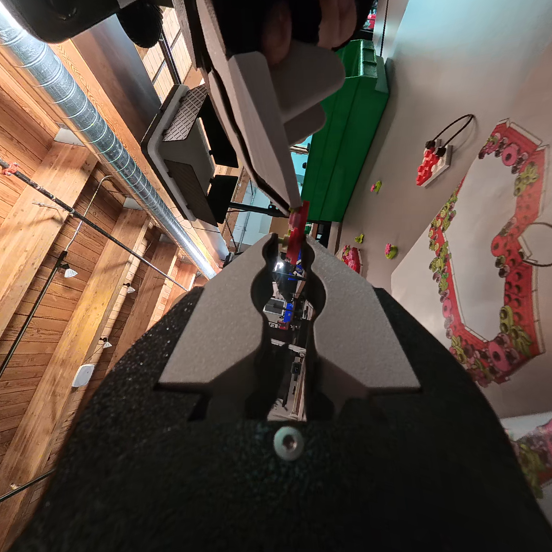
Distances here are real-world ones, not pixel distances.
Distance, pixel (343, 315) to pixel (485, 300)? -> 0.078m.
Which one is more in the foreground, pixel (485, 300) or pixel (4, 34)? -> Pixel (485, 300).
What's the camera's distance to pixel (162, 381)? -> 0.067m.
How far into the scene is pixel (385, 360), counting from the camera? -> 0.070m.
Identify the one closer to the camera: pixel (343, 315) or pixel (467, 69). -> Pixel (343, 315).
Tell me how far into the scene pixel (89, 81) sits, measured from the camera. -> 2.180m.
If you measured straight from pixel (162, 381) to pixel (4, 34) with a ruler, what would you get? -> 2.368m.
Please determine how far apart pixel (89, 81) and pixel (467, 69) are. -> 3.041m.
